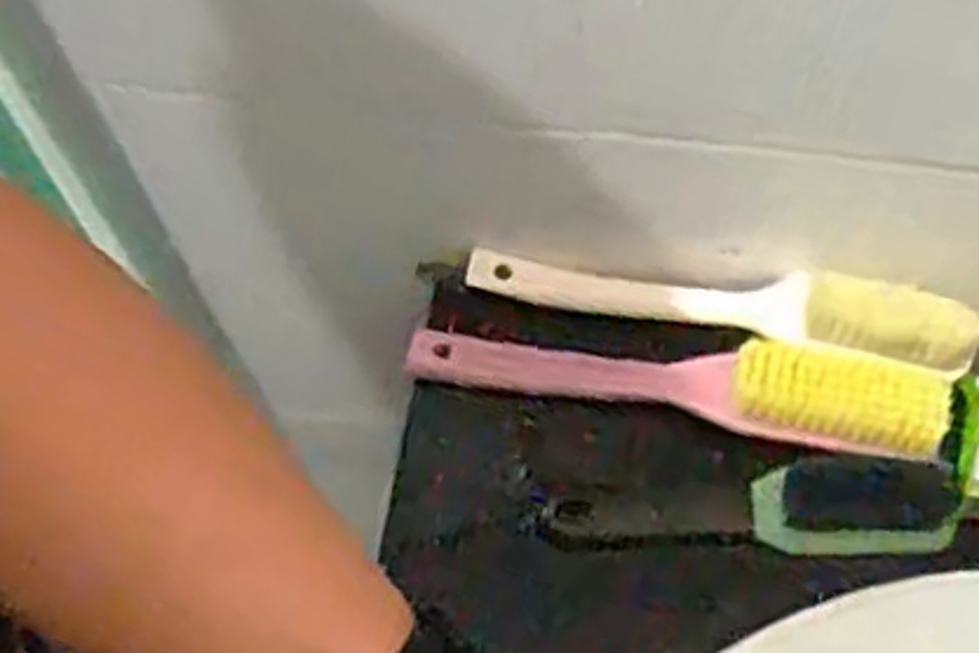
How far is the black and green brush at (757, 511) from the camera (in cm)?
55.6
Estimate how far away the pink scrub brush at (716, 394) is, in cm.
57.0
